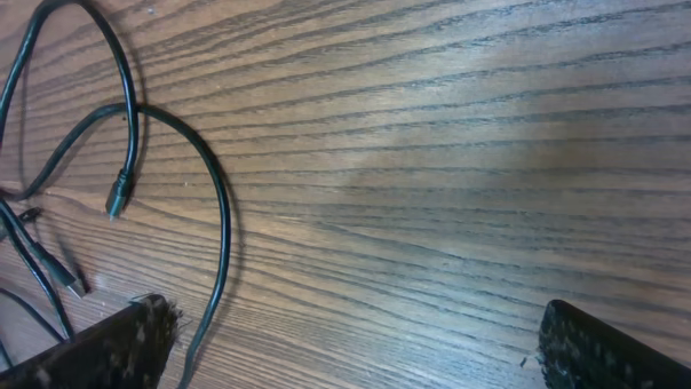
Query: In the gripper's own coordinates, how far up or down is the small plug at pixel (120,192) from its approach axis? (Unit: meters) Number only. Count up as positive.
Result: -0.027
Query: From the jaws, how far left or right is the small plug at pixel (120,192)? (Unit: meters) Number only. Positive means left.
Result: 0.146
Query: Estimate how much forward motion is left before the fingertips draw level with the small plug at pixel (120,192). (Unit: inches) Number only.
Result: 4.9
